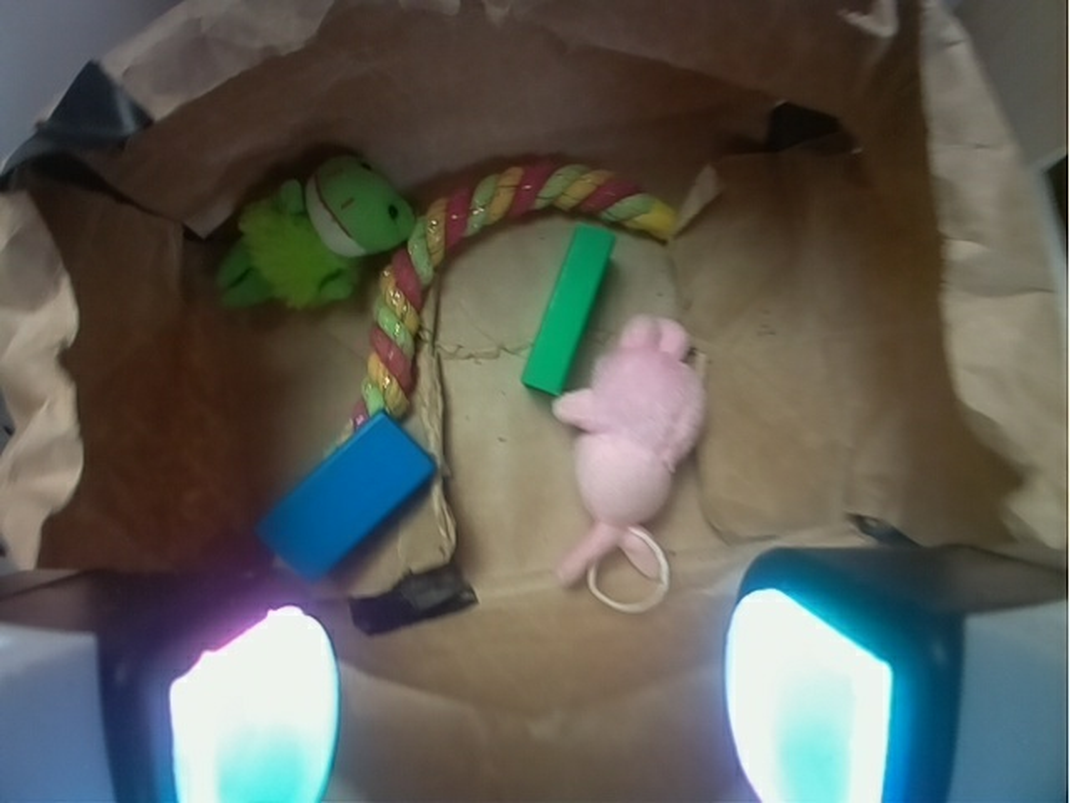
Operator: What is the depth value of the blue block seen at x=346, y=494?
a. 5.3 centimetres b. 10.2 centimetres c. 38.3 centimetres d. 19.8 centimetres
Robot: d.
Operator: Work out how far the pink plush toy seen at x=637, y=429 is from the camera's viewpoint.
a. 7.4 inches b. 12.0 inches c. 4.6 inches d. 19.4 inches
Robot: a.
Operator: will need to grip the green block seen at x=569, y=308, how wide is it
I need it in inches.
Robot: 0.6 inches
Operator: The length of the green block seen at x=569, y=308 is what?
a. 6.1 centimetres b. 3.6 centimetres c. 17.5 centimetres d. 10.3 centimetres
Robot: a.
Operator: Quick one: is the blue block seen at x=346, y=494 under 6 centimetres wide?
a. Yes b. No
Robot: a.
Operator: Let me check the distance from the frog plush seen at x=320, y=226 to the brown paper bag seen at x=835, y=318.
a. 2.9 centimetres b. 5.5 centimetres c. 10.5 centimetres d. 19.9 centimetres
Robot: d.
